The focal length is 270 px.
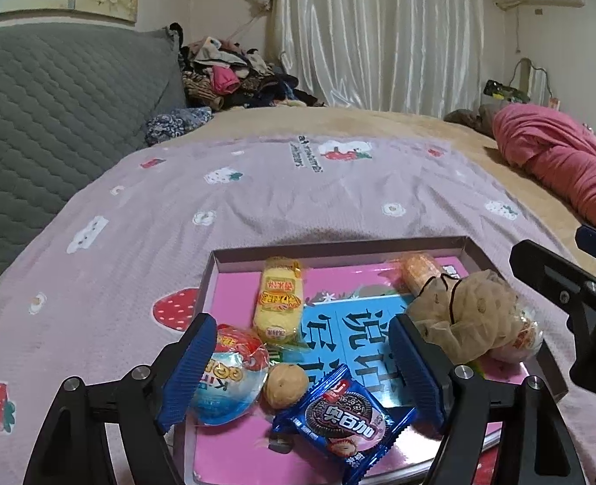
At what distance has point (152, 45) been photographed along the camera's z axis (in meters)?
0.924

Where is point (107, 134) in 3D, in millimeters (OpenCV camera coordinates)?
(-623, -353, 666)

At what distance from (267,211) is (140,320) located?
22.0 cm

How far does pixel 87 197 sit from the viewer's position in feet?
1.421

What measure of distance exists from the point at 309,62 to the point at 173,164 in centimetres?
196.4

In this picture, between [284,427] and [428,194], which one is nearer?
[284,427]

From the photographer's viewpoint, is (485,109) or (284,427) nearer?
(284,427)

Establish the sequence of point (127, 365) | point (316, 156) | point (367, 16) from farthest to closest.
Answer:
point (367, 16) → point (316, 156) → point (127, 365)

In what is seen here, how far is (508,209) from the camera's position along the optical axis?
0.398 m

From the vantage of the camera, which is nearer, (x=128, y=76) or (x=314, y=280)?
(x=314, y=280)

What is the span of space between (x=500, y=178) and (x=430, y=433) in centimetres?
67.3

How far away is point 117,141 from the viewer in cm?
72.1

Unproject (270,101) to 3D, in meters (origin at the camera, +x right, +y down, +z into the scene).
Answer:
(-0.179, -0.879, 1.516)

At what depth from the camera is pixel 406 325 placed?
104 mm

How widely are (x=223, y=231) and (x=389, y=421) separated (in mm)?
287

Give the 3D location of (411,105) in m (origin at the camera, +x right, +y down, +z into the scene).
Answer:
(1.108, -1.351, 2.234)

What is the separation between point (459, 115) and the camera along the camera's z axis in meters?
1.295

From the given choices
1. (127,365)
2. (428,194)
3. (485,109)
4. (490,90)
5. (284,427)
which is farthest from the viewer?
(490,90)

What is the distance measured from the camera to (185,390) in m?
0.081

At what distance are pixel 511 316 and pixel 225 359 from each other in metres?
0.193

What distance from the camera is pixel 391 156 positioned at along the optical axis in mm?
589

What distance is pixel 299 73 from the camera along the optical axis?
199.3 centimetres

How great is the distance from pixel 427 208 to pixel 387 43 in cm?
240.2
